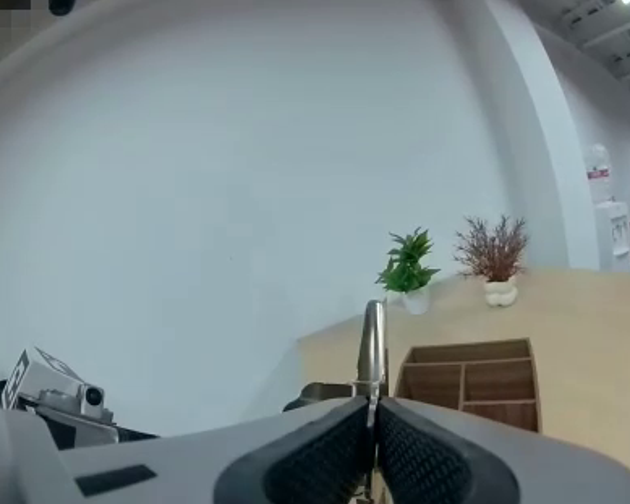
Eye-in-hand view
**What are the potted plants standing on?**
A light wood-coloured tabletop

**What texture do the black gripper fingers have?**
A bumpy, textured grid

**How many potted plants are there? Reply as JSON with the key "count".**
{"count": 2}

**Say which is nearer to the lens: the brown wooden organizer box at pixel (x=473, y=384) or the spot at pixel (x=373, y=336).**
spot at pixel (x=373, y=336)

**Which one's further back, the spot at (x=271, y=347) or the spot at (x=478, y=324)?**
spot at (x=271, y=347)

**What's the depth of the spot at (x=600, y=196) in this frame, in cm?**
100.3

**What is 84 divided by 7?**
84 divided by 7 is 12.

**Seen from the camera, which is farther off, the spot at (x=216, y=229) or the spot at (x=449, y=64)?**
spot at (x=449, y=64)

